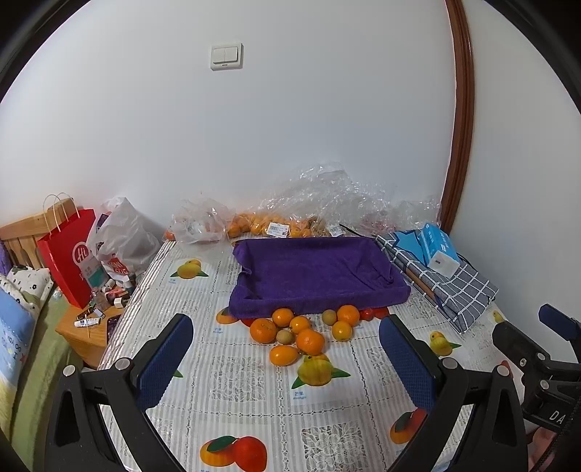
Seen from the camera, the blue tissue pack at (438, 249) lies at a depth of 455 millimetres.
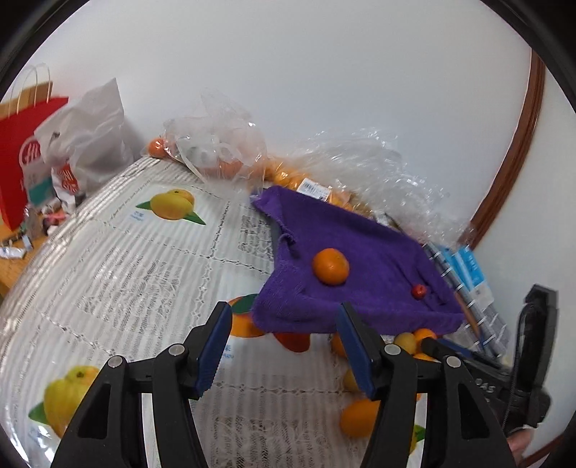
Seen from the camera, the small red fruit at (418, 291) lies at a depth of 293 millimetres.
